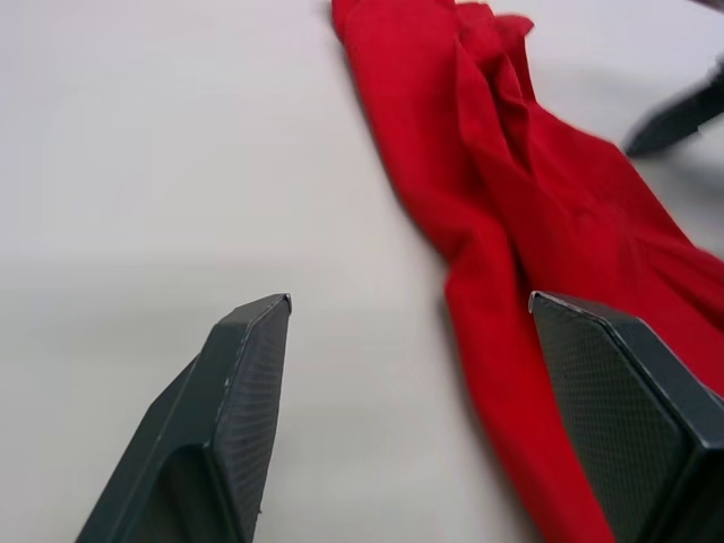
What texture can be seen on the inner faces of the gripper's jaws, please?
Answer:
They have a fine, grid-like ridged texture.
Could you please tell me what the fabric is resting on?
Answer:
The fabric is resting on a pale, flat surface.
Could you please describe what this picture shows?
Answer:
A robot gripper's two dark jaws are seen over a pale surface with a crumpled piece of red cloth on it, and another dark object is partly visible at the right edge.
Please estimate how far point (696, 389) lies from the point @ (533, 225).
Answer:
About 0.126 metres
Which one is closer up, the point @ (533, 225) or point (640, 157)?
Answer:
The point @ (533, 225)
